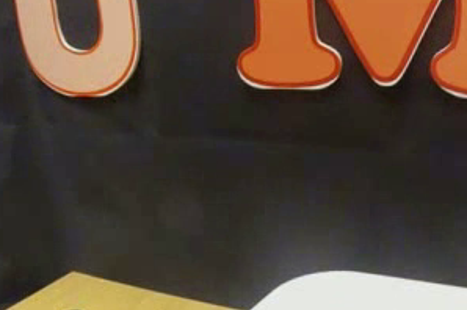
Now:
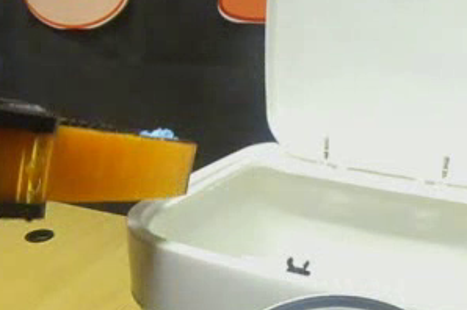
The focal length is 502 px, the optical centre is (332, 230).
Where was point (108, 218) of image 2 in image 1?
[143, 296]
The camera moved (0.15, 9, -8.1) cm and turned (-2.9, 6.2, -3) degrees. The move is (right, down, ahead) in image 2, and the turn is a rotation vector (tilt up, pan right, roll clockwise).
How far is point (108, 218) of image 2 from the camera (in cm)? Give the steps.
Match in image 1: (143, 296)
Lens distortion: too large to triangulate
Estimated depth ≈ 83.8 cm
